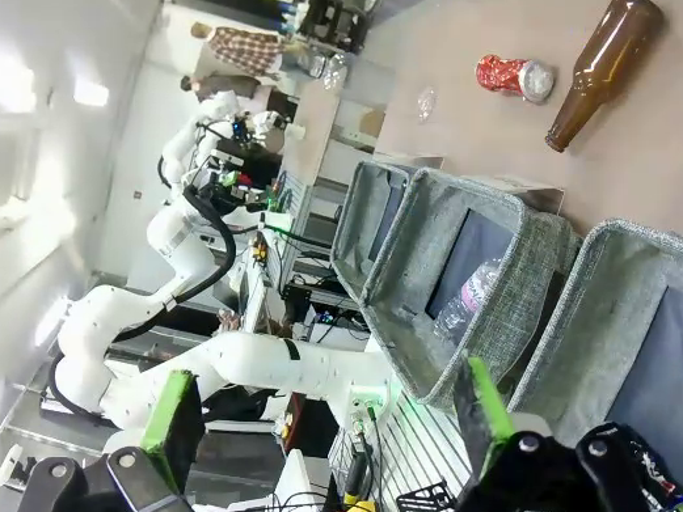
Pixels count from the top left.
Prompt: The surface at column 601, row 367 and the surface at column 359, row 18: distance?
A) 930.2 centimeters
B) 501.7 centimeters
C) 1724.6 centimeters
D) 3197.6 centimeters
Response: B

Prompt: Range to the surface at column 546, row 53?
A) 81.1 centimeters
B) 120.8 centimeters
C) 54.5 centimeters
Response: C

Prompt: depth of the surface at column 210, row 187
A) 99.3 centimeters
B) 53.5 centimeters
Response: A

